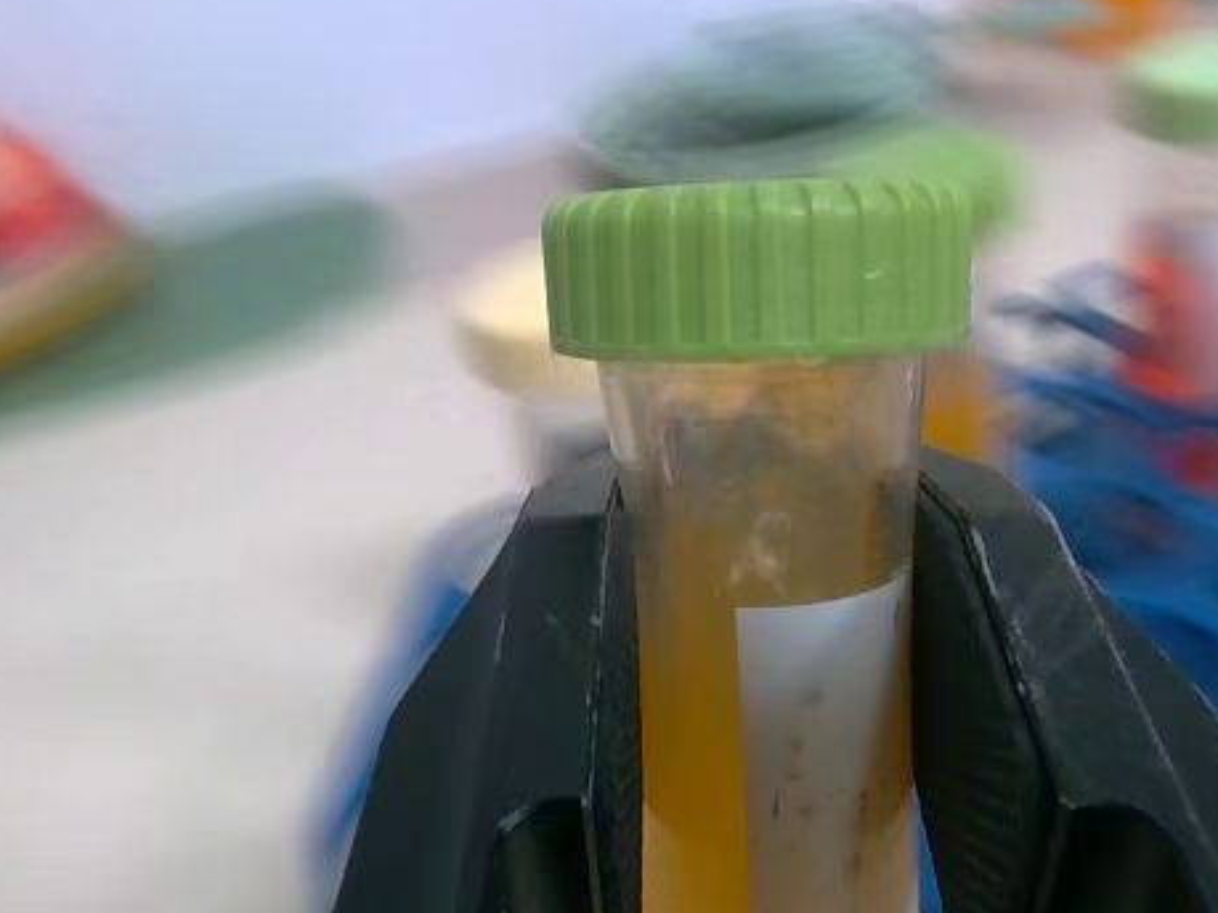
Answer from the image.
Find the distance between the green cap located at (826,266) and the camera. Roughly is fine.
7 centimetres
